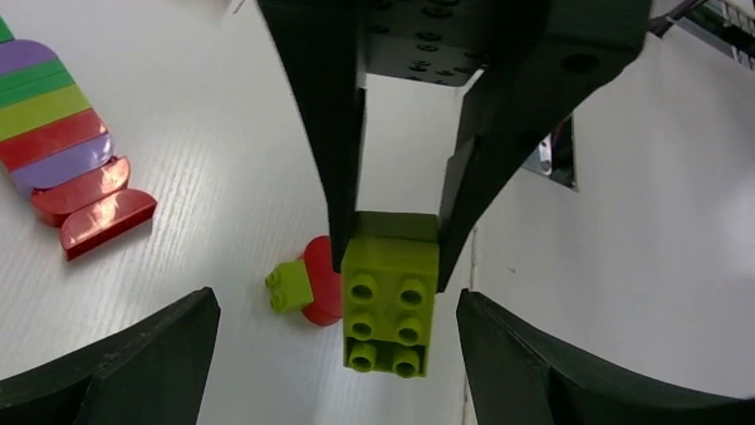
What distance is the lime-green brick at (388,306) from the robot's fingertips?
Answer: 2.6 centimetres.
